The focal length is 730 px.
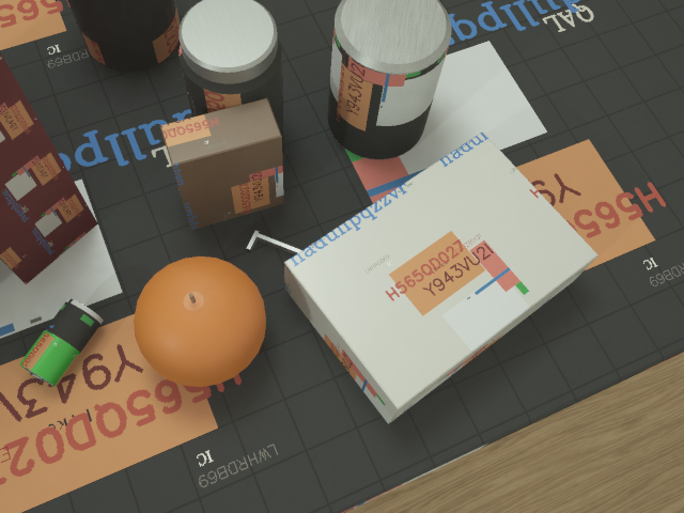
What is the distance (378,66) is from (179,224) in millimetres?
179

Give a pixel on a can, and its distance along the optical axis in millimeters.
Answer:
[385, 73], 445 millimeters

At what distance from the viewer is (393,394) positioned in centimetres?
42.5

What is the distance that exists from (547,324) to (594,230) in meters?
0.084

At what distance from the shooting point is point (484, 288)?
45.5 centimetres

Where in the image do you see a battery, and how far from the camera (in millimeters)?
(61, 342), 449 millimeters

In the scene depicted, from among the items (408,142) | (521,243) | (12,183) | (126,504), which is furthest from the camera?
(408,142)

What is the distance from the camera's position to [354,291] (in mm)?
449

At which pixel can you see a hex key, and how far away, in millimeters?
(269,242), 506 millimeters

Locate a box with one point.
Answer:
(227, 162)

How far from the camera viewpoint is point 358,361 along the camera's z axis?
438mm

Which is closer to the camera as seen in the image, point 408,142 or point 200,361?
point 200,361

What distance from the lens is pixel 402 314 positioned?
1.460 feet

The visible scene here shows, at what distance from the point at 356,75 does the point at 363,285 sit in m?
0.132

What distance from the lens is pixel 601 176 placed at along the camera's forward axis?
548 millimetres

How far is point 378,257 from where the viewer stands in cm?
45.9

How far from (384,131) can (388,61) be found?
0.226 feet

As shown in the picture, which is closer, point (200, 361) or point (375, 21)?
point (200, 361)

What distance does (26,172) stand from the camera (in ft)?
1.349

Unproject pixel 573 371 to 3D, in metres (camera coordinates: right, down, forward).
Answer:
(0.154, 0.077, 0.488)

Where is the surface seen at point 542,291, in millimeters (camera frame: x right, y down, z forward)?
(125, 22, 457)
